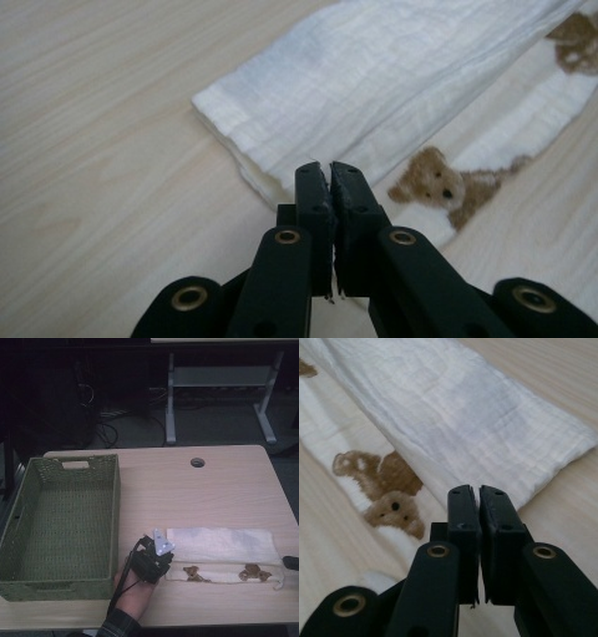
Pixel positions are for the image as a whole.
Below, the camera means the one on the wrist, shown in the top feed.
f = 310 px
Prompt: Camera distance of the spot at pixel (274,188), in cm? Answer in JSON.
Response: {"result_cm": 15.7}

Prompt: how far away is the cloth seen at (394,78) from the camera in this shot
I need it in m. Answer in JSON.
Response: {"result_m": 0.184}

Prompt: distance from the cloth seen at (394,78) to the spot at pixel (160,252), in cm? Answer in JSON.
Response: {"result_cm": 16.1}

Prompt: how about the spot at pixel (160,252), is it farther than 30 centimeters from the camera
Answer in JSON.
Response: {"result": false}

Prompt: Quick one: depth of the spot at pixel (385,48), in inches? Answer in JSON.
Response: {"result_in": 7.6}

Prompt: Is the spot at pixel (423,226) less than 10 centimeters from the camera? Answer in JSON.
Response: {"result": false}

